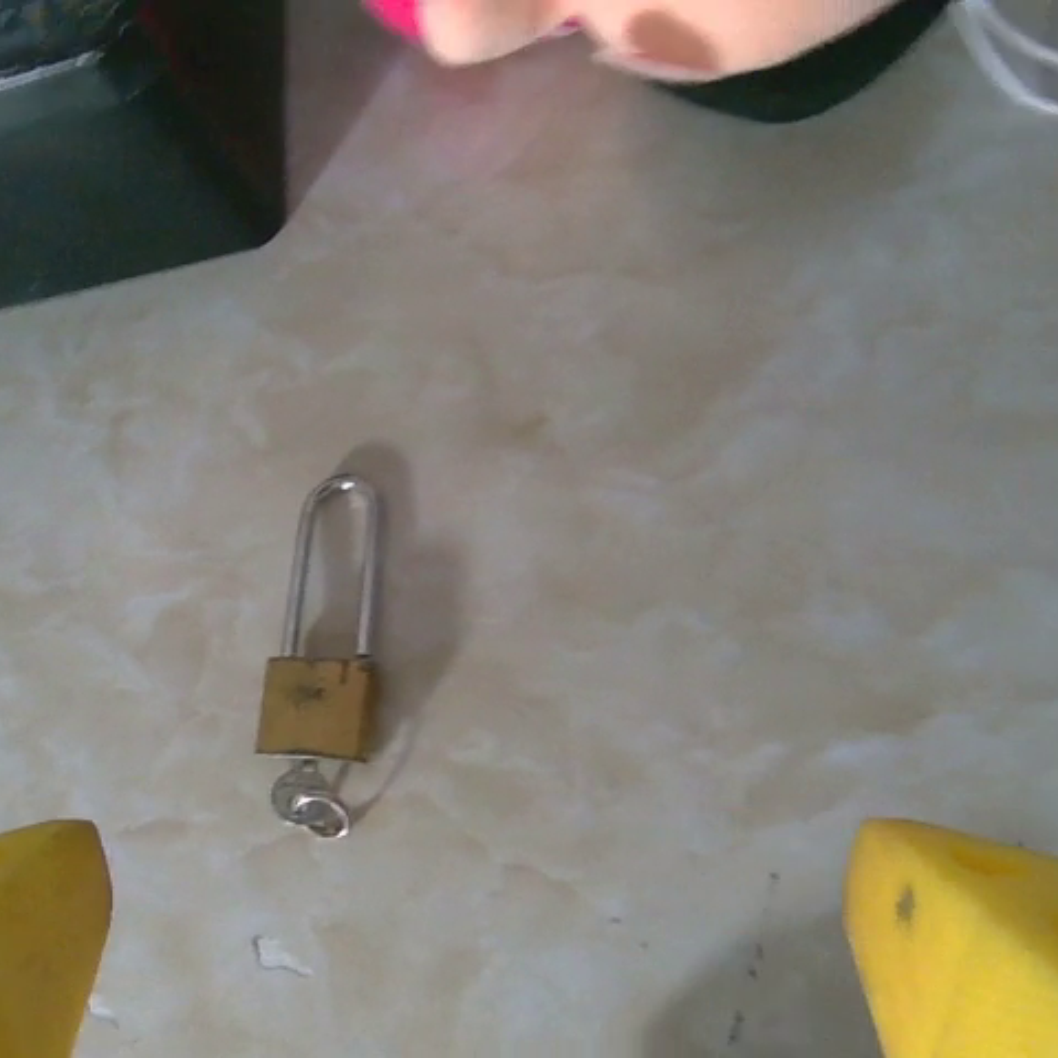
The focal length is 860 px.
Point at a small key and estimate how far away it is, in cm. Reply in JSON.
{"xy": [307, 796], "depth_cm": 22.5}
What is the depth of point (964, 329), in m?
0.22
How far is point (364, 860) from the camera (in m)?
0.22
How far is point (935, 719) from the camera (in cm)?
19.6
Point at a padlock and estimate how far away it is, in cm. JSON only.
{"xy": [316, 704], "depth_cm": 22.2}
